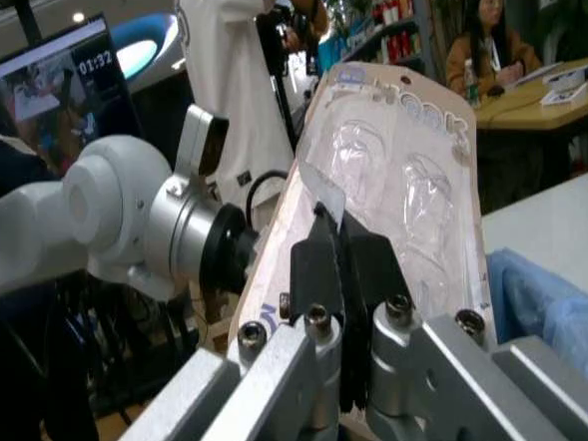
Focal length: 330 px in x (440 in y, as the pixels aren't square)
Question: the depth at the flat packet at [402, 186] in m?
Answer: approx. 0.18 m

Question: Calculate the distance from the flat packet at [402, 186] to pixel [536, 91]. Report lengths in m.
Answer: approx. 1.68 m

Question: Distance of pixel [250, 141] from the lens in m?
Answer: approx. 1.04 m

